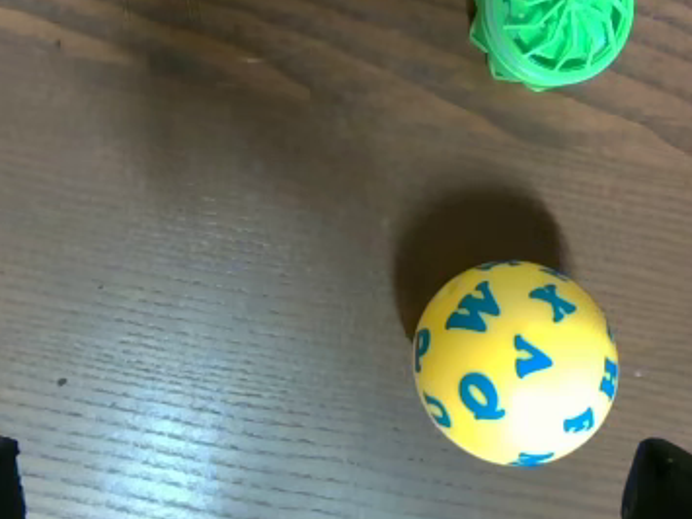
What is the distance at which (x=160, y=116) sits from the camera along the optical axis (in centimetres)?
22.0

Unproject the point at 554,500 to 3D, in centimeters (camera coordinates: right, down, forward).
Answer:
(8.4, 9.7, 26.0)

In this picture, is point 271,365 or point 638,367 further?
point 638,367

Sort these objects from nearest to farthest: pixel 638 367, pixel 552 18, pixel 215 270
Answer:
pixel 552 18, pixel 215 270, pixel 638 367

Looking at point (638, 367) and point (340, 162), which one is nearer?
point (340, 162)

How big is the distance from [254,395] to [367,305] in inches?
2.13

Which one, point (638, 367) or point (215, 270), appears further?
point (638, 367)

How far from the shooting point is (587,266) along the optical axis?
0.25 metres

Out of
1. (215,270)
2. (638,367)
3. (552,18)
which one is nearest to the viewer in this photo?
(552,18)

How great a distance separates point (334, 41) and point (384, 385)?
129 mm

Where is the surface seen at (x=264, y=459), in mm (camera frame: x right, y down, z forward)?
(-31, 76, 240)

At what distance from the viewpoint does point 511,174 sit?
0.793 feet

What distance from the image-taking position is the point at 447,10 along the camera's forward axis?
23.1 centimetres

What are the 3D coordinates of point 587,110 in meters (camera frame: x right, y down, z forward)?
(0.091, -0.057, 0.243)

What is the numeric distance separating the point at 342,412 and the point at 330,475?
0.99 inches

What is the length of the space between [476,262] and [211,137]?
0.11 metres

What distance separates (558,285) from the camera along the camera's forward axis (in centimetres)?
19.6

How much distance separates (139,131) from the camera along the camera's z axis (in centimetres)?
21.9

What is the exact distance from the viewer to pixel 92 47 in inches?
8.41

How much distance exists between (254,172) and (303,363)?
0.240 ft

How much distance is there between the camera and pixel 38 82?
0.21 meters

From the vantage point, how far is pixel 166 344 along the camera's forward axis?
9.03 inches

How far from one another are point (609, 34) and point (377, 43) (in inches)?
3.07
